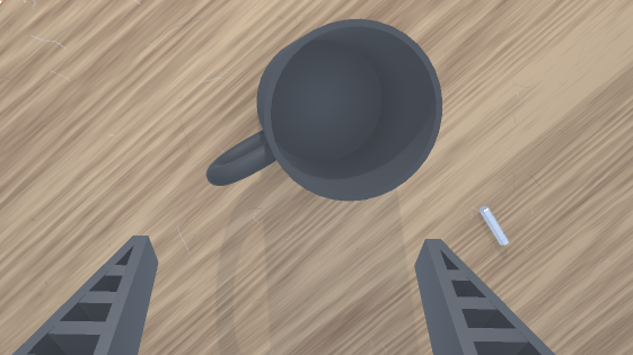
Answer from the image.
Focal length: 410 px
Along the line the hand is pointing, how far ahead of the fingertips does the mug lie? No need to be exact.
Answer:
Close to 140 mm.
Straight-line distance, gripper fingertips to the driver bit? No need to be exact.
Answer:
The fingertips are 221 mm from the driver bit.
In which lateral direction, left or right, does point column 525, row 278 sit relative to the gripper?
Answer:
Easy: right.
